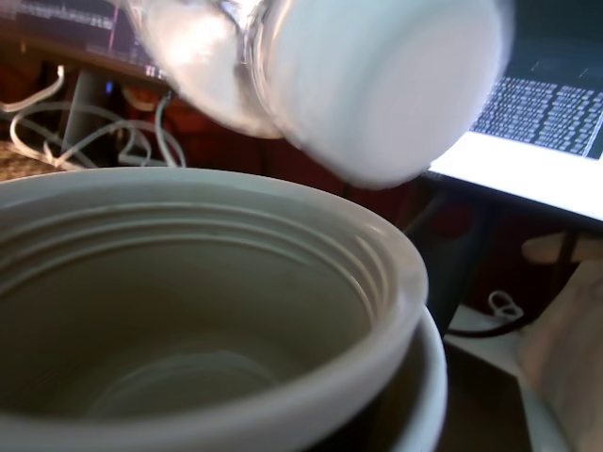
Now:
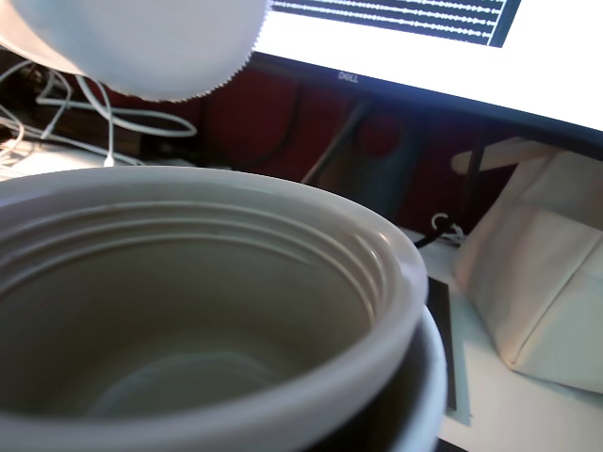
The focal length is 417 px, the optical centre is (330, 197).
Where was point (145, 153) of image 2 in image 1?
hidden
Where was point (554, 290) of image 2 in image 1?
out of view
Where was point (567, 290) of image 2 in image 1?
out of view
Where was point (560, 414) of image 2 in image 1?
out of view
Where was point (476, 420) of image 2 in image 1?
out of view
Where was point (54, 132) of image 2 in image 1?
hidden
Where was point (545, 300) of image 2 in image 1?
out of view
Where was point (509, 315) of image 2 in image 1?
[580, 411]
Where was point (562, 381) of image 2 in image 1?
out of view
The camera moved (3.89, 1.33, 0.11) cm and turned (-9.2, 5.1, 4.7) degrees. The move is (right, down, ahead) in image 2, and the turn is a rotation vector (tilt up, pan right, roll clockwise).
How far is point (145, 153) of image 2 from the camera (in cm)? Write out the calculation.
Same point in image 1: hidden, so can't triangulate
Depth ≈ 40.9 cm
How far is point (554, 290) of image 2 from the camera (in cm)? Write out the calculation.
Same point in image 1: out of view, so can't triangulate
Depth ≈ 23.6 cm
